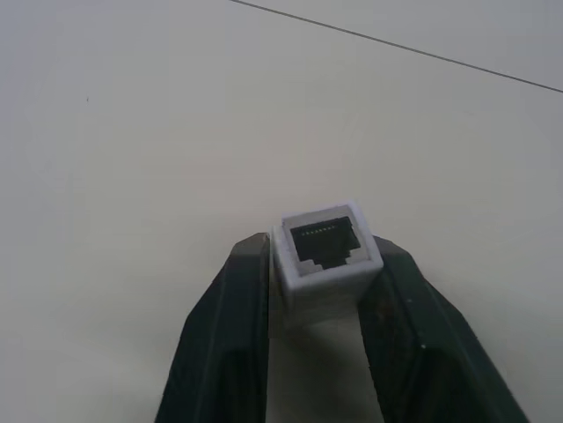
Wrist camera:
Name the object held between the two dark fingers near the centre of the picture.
white Ethernet coupler
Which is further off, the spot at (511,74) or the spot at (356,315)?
the spot at (511,74)
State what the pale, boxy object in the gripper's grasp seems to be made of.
plastic
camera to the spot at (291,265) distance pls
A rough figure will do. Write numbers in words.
seven centimetres
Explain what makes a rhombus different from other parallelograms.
A rhombus is a parallelogram whose four sides are all the same length.
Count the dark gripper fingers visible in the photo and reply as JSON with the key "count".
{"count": 2}
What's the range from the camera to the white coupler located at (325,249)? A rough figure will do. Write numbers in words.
eight centimetres
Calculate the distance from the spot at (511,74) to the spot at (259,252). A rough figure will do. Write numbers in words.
sixteen centimetres
